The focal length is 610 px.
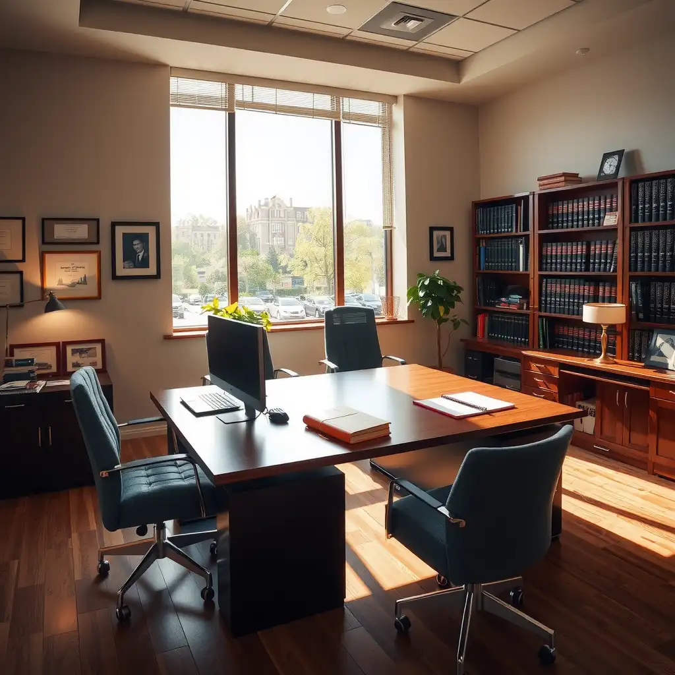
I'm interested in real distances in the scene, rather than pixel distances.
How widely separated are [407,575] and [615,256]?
3.10m

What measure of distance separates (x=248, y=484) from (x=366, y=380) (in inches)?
59.7

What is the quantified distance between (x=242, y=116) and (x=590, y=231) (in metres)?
3.20

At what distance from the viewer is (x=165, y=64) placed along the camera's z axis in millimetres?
4953

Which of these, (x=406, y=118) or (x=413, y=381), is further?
(x=406, y=118)

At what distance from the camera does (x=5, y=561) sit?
119 inches

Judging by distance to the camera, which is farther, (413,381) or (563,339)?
(563,339)

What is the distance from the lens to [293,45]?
4.85 m

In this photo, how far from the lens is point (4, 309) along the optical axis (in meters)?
4.61

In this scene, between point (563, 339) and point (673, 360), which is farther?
point (563, 339)

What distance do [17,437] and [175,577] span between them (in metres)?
1.73

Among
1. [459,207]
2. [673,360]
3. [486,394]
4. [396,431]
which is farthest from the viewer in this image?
[459,207]

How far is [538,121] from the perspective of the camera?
18.4 feet

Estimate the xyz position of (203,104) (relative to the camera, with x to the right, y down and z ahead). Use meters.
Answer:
(-1.15, -2.00, 5.25)

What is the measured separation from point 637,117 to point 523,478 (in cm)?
387

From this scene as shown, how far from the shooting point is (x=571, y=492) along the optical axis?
388 centimetres

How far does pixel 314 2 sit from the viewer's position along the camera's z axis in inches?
169

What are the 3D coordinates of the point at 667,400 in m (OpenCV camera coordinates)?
(2.17, 0.41, 4.02)

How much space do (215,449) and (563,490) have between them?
98.8 inches

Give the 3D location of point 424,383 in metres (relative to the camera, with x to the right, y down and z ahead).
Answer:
(0.52, 0.28, 3.69)

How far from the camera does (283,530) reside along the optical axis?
95.3 inches

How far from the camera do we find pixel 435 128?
6.14 meters

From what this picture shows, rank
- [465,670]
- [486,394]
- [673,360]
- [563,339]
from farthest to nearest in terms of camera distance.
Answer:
[563,339], [673,360], [486,394], [465,670]
